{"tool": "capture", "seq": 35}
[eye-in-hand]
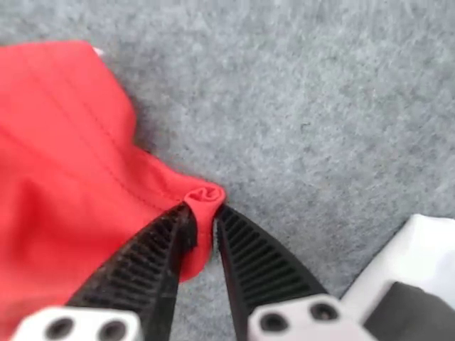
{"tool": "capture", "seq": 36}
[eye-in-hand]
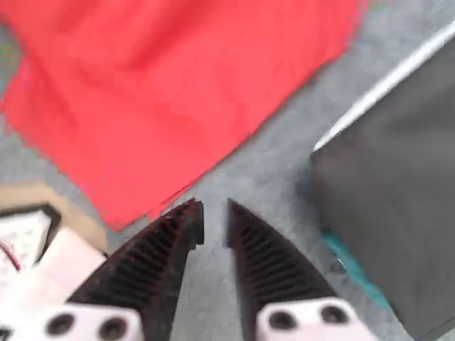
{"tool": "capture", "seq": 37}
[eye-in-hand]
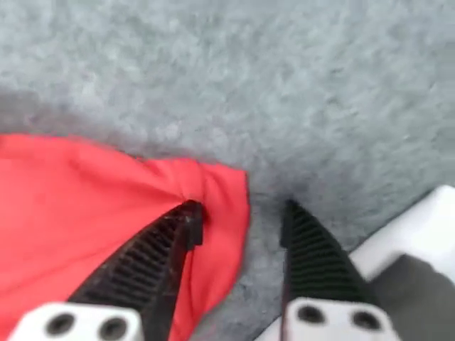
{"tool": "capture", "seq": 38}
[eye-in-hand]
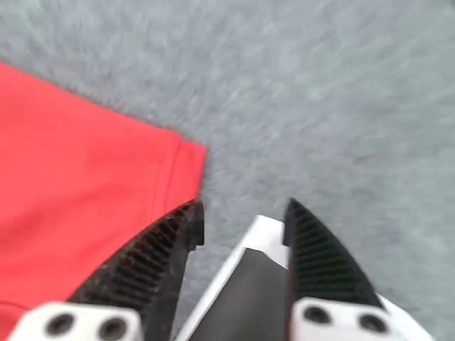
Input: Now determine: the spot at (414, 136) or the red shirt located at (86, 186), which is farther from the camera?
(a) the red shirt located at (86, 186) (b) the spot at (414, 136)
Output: b
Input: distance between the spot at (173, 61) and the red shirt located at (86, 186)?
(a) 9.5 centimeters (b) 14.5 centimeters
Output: a
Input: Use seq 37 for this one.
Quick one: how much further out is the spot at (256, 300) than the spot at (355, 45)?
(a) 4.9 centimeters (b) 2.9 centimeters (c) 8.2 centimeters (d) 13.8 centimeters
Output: a
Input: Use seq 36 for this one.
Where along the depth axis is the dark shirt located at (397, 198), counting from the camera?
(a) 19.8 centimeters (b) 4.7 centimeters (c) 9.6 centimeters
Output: a
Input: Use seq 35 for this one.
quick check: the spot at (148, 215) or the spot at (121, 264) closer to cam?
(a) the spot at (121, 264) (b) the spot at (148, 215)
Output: a
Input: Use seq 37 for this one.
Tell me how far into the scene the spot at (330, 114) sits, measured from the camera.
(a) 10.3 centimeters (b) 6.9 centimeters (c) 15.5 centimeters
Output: a
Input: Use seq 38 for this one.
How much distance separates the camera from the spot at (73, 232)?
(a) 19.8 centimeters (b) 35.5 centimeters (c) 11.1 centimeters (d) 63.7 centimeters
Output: a
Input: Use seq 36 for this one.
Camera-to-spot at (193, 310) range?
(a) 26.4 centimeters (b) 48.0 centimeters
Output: a
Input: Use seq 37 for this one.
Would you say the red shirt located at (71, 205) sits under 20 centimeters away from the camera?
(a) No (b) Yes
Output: b
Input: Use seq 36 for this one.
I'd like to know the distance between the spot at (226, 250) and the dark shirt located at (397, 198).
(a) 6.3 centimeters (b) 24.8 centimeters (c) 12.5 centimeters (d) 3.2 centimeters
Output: c
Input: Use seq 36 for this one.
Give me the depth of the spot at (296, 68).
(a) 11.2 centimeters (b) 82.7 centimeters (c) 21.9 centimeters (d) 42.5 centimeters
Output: c
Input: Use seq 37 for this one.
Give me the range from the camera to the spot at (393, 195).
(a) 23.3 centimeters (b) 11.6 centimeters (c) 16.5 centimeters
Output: b
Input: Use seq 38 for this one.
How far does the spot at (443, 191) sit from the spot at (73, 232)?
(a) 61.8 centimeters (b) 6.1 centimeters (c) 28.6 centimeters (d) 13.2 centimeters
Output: c
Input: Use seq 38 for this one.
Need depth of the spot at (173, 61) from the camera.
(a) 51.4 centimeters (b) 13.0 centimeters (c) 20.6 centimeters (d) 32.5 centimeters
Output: c
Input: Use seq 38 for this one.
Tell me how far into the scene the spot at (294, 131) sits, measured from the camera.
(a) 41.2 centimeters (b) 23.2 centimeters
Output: b
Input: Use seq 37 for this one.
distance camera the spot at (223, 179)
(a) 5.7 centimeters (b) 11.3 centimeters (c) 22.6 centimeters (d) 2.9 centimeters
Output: b
